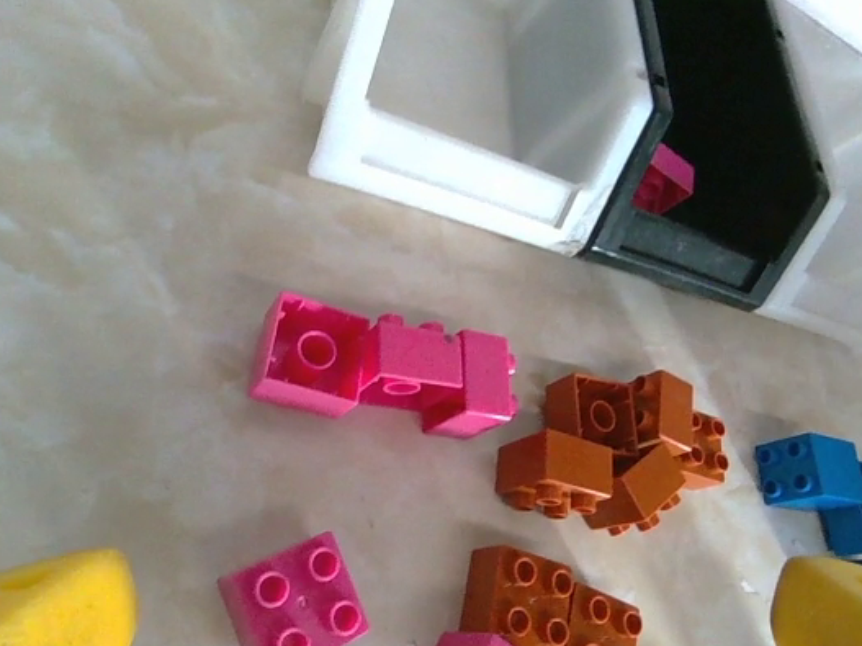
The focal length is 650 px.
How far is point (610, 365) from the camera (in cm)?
30.6
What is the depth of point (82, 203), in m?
0.21
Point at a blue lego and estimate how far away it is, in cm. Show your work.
Location: (807, 470)
Opposite edges: (761, 483), (858, 464)
Span in pixels = sqrt((858 - 761)^2 + (483 - 464)^2) = 99 px
Actual span ≈ 5.0 cm
Distance from the camera = focal length * actual span / span in pixels = 650 * 5.0 / 99 = 32.8 cm
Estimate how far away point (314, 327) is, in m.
0.21
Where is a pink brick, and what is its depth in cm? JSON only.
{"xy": [293, 607], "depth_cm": 17.9}
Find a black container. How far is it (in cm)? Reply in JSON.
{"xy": [723, 247], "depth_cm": 31.0}
